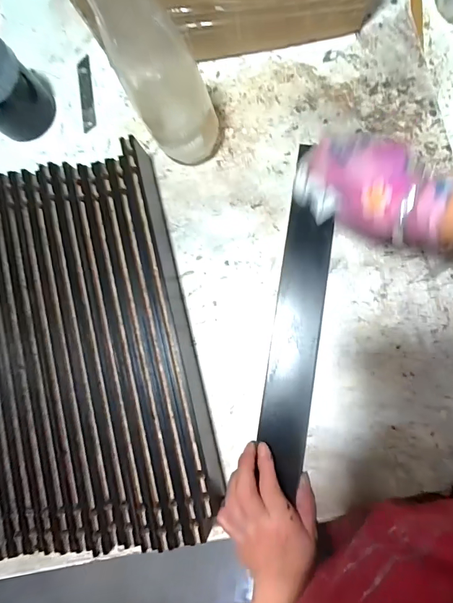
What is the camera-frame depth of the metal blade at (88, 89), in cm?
43.3
